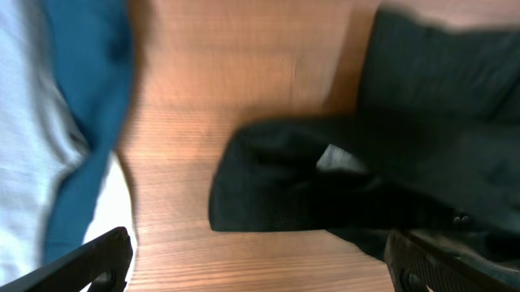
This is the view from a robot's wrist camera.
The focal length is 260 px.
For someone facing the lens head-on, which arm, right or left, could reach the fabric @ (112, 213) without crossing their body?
right
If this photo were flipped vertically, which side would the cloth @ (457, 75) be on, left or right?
right
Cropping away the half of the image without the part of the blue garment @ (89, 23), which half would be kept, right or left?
left
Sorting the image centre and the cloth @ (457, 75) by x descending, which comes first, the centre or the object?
the object
